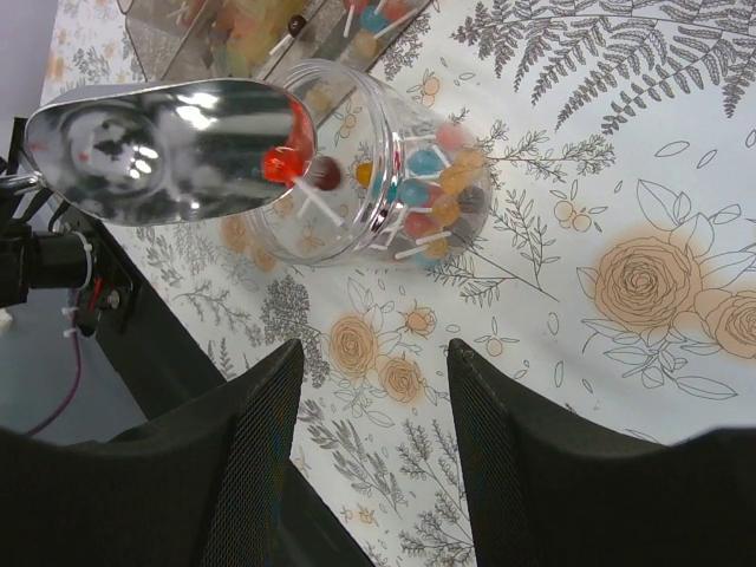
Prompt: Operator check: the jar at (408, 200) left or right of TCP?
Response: right

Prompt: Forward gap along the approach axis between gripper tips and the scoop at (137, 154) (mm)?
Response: 65

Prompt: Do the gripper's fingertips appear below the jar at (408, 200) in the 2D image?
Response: yes

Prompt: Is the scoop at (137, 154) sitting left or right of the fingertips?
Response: left

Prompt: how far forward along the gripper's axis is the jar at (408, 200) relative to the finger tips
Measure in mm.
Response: 68

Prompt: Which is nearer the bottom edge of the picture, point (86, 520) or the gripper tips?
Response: point (86, 520)

